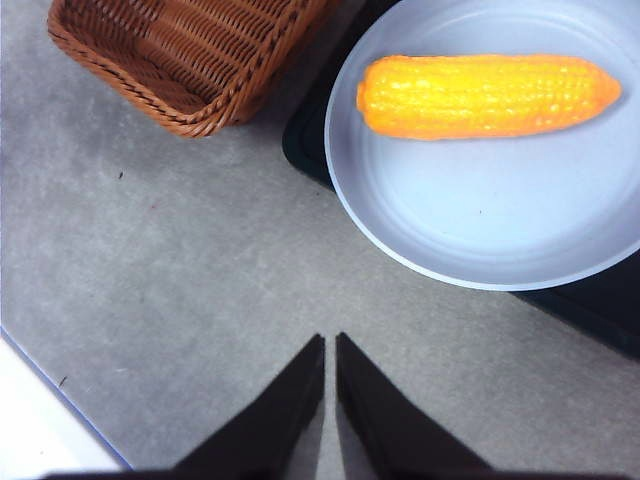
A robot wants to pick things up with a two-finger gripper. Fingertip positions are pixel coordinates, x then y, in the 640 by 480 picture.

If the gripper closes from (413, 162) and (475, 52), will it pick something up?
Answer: Yes

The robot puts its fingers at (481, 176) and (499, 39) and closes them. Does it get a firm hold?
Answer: Yes

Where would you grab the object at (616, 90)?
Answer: [[465, 174], [487, 42]]

